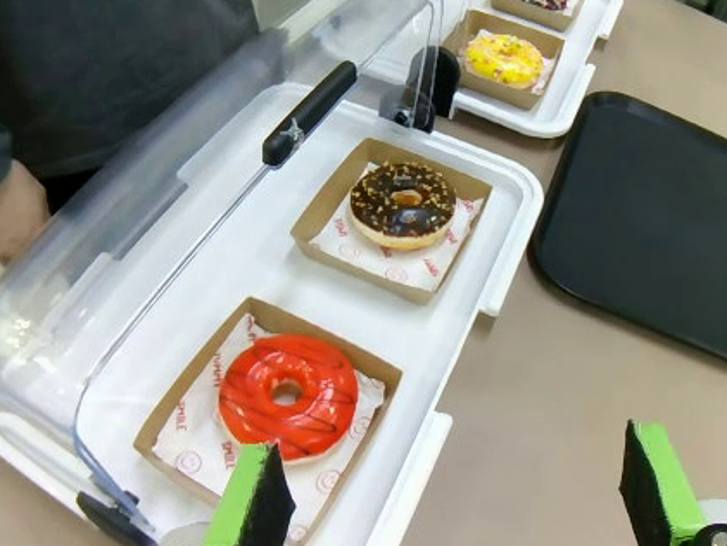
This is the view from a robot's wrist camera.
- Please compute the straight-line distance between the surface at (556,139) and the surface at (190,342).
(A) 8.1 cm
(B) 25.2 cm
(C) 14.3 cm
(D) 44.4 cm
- D
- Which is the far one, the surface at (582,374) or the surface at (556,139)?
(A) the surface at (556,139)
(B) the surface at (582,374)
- A
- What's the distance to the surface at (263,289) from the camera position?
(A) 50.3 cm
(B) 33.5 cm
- A
